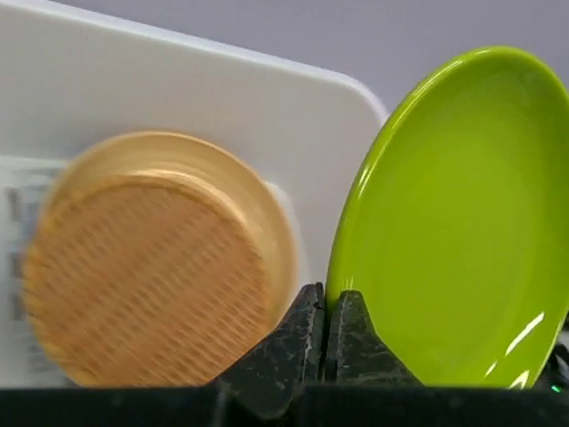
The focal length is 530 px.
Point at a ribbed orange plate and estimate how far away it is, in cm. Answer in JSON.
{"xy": [152, 266], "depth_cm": 38.0}
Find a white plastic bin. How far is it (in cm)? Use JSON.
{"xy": [137, 58], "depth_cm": 35.7}
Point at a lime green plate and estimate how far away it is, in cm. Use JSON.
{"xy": [472, 211], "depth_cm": 19.3}
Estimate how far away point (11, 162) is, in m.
0.404
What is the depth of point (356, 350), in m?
0.096
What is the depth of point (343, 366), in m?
0.088
